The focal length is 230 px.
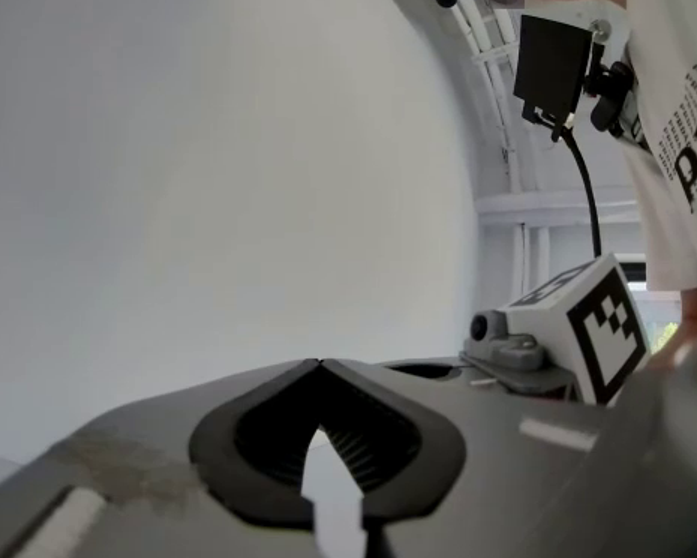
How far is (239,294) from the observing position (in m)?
0.351

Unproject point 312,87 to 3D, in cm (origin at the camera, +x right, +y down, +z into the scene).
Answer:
(-7.0, -44.0, 40.6)

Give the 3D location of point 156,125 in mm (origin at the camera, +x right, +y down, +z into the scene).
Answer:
(-269, -213, 204)

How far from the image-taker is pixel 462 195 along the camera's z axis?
1.387 meters

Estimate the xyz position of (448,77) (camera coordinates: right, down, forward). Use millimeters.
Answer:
(871, -1541, 1329)

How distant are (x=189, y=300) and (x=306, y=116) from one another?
0.435 m

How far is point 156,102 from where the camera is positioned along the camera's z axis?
193 millimetres

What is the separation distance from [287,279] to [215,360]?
19.3cm

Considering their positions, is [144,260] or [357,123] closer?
[144,260]

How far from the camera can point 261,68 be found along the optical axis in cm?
30.4

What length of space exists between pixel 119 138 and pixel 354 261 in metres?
0.529

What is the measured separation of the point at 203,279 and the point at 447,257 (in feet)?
3.732

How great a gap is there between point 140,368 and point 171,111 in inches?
15.27

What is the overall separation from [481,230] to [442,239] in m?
1.090

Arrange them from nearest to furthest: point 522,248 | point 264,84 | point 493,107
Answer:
point 264,84, point 493,107, point 522,248

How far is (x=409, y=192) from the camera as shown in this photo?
792 millimetres

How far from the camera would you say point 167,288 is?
0.859 ft

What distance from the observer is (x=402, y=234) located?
29.95 inches

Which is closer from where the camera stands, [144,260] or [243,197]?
[144,260]

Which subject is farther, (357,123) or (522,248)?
(522,248)

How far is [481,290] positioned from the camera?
1894 millimetres

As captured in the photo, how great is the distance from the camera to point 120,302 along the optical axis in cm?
21.4

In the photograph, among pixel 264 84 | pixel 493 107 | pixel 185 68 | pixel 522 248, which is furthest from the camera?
pixel 522 248
